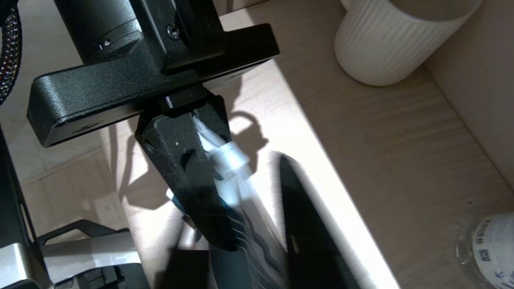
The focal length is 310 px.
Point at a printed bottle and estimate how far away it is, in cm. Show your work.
Location: (493, 253)
Endpoints: (488, 216), (488, 288)
Apparent size = 288 - 216 = 72 px
Actual size ≈ 5.9 cm
Distance = focal length × actual size / apparent size = 310 × 5.9 / 72 = 25.4 cm
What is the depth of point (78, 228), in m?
0.833
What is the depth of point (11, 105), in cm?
126.4
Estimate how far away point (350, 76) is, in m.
0.335
